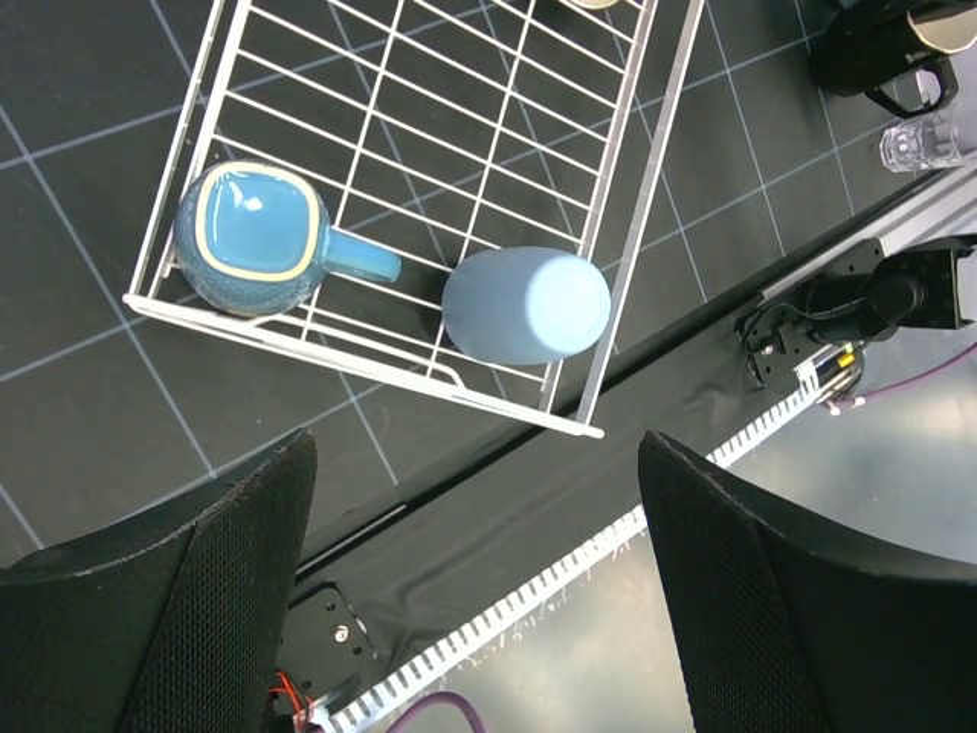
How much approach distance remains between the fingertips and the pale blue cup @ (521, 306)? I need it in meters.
Close to 0.142 m.
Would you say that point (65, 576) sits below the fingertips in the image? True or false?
True.
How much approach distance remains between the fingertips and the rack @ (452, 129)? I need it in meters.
Close to 0.336 m.
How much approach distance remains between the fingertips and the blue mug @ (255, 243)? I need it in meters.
Close to 0.125 m.
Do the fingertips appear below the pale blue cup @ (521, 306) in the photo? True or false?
True.
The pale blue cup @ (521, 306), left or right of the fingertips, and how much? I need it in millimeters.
Should be 21 mm right.
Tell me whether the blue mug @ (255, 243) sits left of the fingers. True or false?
True.
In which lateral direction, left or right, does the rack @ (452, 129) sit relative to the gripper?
Left for the rack @ (452, 129).
